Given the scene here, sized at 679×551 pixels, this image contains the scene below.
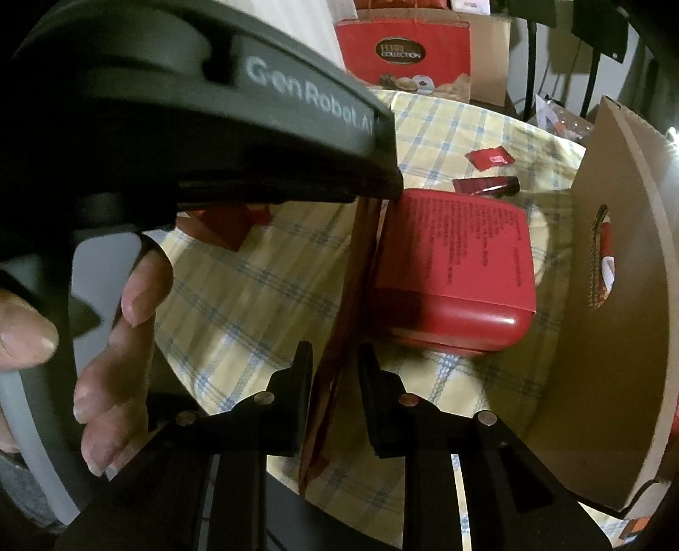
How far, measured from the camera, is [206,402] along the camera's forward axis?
17.0cm

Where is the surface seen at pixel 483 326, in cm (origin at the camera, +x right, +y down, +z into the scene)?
(6.4, 1.9, 9.7)

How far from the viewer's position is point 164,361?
0.20 metres

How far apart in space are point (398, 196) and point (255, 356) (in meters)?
0.14

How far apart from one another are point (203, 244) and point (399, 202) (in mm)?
199

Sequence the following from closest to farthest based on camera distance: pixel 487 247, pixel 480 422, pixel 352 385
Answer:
pixel 480 422
pixel 487 247
pixel 352 385

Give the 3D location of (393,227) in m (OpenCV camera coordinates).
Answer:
(0.029, -0.026, 0.121)

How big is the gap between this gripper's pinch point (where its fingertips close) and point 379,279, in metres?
0.04

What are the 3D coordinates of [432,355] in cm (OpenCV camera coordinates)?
(5.9, 4.4, 14.3)

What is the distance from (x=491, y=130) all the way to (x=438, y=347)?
234mm

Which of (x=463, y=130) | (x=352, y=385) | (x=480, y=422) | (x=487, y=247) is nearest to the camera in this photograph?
(x=480, y=422)

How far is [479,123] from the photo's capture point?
0.688 ft

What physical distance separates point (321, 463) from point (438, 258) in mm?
132

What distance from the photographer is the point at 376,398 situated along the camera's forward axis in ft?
0.27

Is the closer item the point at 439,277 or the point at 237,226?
the point at 439,277

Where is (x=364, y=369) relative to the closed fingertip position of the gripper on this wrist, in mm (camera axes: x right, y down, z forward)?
(12, -1, -28)

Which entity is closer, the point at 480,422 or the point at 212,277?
the point at 480,422

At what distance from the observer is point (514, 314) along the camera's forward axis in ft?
0.30

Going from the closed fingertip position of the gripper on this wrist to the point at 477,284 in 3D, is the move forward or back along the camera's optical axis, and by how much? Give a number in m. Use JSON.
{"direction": "back", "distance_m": 0.029}

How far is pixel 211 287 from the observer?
21.0cm

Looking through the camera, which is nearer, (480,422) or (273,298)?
(480,422)

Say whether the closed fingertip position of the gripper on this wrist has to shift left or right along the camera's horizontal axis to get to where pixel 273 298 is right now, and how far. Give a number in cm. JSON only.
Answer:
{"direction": "left", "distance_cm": 4.5}

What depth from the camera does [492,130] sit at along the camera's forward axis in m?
0.20

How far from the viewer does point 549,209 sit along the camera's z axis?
152 millimetres

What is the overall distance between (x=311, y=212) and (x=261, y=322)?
0.318 ft

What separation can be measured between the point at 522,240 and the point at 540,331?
0.07 metres

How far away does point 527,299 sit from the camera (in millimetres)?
90
